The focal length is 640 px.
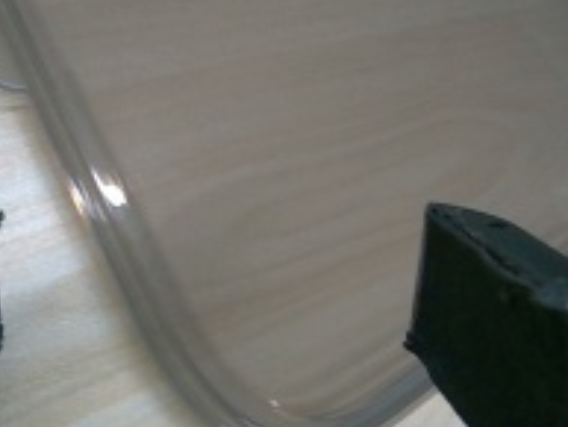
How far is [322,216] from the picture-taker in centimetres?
17.2

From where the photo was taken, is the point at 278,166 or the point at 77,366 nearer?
the point at 77,366

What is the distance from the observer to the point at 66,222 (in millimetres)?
128

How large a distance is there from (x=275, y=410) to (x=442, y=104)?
5.10 inches

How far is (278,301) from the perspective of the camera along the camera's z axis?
15.2cm

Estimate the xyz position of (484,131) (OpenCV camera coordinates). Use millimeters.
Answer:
(66, -28, 234)

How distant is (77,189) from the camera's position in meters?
0.13

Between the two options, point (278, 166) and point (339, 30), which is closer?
point (278, 166)

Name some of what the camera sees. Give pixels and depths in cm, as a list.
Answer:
- lid [357, 33]: 21.7 cm

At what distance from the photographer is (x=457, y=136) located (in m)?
0.22

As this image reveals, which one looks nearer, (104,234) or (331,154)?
(104,234)

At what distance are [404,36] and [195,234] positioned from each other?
125 millimetres

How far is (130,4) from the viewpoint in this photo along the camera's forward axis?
0.17 meters

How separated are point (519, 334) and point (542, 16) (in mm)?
257

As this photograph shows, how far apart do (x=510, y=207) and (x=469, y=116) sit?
0.03 meters

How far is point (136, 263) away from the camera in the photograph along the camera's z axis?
134 millimetres

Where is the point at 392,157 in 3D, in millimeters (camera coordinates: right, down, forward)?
(31, -17, 200)

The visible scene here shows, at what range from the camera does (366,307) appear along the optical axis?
16.7cm
